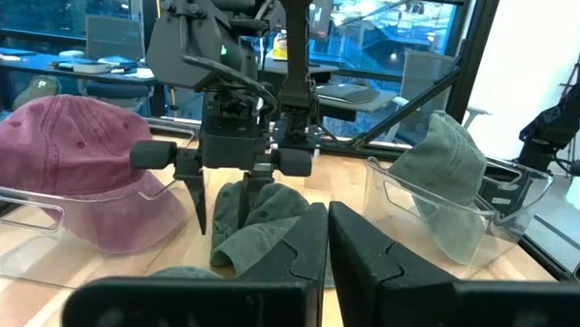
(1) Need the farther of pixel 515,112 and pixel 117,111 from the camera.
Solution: Pixel 515,112
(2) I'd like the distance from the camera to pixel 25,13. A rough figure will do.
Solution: 2.4 meters
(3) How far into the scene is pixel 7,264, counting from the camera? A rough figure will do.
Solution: 0.3 meters
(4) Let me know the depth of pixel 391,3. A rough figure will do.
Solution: 2.4 meters
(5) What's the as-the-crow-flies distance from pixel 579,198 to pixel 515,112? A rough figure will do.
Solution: 1.2 meters
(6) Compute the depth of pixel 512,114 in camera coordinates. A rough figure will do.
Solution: 2.5 meters
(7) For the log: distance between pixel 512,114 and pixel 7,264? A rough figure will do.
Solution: 3.1 meters
